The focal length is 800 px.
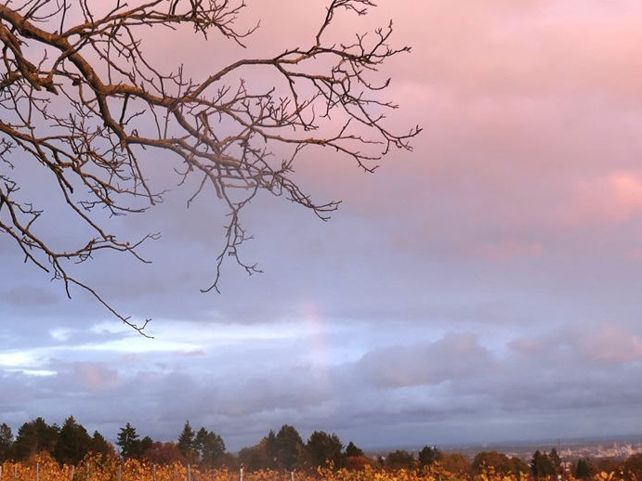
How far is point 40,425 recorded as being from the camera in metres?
61.6

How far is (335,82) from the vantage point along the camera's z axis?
4.51m

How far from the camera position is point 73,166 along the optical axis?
4.51 metres

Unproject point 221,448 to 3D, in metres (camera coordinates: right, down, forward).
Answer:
(-4.07, 8.54, 31.98)

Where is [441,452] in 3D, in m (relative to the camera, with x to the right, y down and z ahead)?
(2.74, 4.97, 19.02)

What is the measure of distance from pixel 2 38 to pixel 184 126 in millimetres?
1097

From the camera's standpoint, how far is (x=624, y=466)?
43.4ft

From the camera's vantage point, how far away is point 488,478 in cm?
1285

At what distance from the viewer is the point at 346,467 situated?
16.1 meters

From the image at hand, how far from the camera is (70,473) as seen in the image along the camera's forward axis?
21.9 meters

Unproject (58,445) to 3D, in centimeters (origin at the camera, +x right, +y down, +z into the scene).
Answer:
(-1907, 1487, 5503)

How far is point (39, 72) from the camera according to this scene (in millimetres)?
4316

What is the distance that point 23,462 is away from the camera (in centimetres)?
2887
